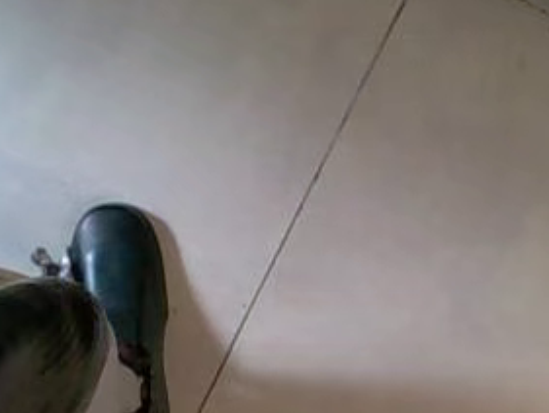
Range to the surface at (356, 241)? about 62.1 centimetres
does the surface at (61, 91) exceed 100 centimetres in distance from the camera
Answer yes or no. no
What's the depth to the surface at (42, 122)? about 59.3 centimetres
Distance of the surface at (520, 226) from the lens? about 62.6 centimetres
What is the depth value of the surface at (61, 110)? about 59.3 centimetres
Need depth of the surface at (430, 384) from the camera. about 63.7 centimetres
